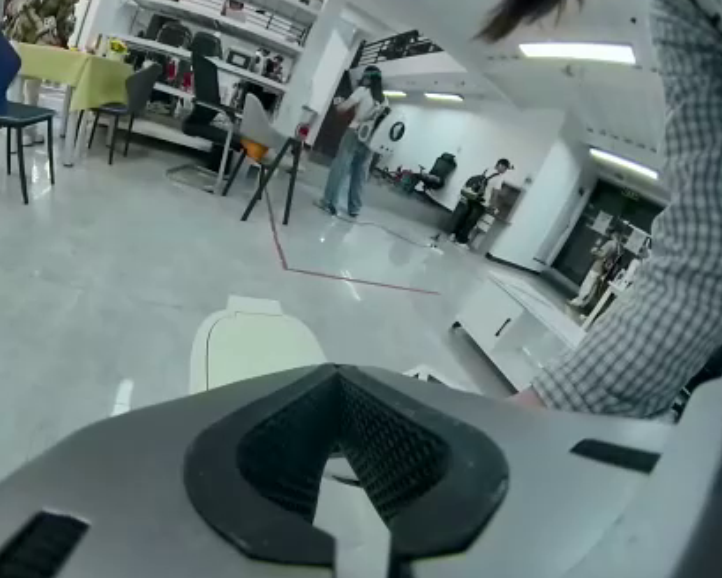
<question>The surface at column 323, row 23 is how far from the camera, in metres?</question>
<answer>1.905 m from the camera.</answer>
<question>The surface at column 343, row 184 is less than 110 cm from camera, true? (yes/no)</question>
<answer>No</answer>
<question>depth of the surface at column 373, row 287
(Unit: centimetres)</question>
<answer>About 167.7 cm from the camera.</answer>
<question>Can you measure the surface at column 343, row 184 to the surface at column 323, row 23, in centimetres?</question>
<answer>The distance is about 177.6 cm.</answer>
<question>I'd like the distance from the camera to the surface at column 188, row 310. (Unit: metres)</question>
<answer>Approximately 0.861 m.</answer>
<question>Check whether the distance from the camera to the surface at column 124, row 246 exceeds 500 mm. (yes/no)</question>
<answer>Yes</answer>
